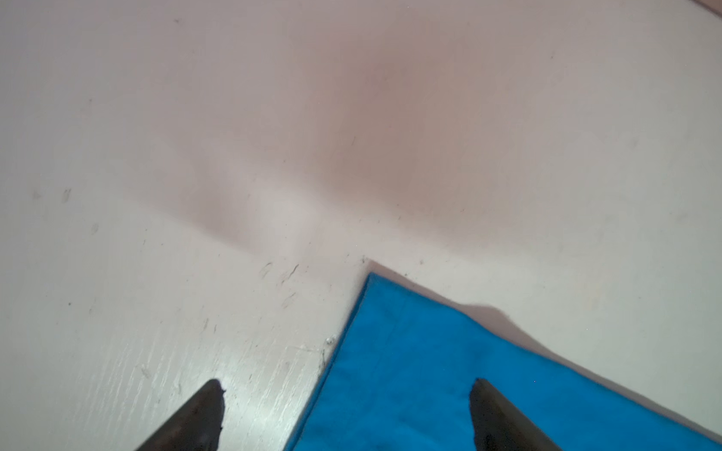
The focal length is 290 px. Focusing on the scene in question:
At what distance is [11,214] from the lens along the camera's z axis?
12.4 cm

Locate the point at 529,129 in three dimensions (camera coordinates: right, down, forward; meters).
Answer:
(0.077, -0.041, 0.139)

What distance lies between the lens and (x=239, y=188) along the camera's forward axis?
131 mm

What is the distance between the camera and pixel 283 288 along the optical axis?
13.6cm

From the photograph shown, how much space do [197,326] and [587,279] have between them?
0.191 m

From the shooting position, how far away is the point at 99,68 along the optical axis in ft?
0.401

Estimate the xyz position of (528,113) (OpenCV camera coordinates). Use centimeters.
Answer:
(7.6, -4.8, 13.8)

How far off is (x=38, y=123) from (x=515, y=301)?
0.766 ft

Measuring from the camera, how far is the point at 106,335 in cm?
13.2

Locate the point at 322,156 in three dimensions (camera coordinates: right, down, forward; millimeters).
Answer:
(-18, -29, 133)

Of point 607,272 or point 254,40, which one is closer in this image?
point 254,40

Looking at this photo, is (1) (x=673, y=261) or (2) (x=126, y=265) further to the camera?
(1) (x=673, y=261)

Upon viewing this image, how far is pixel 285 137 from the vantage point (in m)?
0.131

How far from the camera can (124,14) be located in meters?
0.121

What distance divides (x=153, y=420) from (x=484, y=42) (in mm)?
231

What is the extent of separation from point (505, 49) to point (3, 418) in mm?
291

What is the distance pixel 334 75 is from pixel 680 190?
17.2cm

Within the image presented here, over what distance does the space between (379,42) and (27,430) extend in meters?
0.244

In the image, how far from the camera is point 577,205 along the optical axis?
0.144 m

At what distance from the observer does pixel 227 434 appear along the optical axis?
0.140 meters
